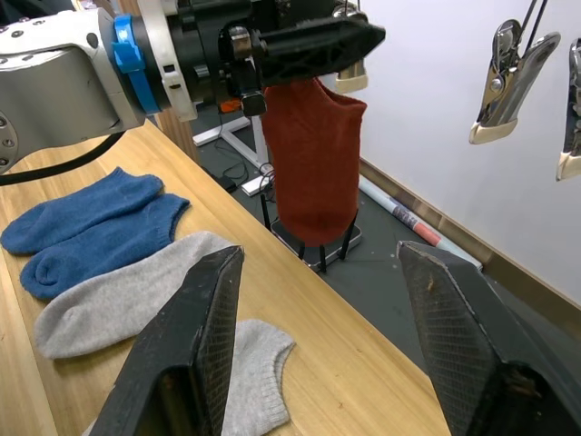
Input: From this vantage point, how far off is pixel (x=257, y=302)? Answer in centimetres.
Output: 35.4
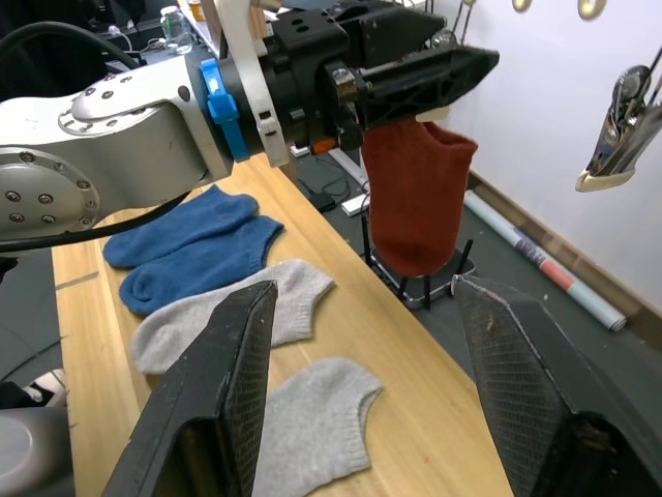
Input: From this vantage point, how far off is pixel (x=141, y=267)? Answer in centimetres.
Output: 46.3
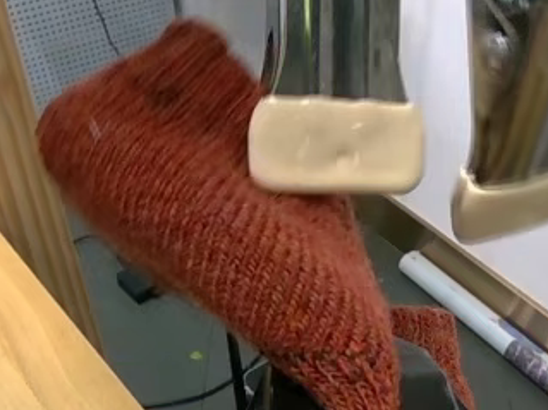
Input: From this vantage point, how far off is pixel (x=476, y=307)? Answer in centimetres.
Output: 115.9
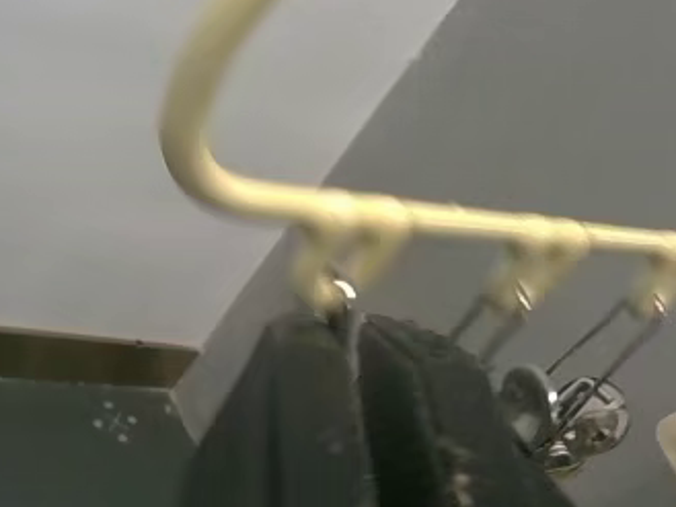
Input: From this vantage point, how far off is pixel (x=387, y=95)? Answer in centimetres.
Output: 104.8
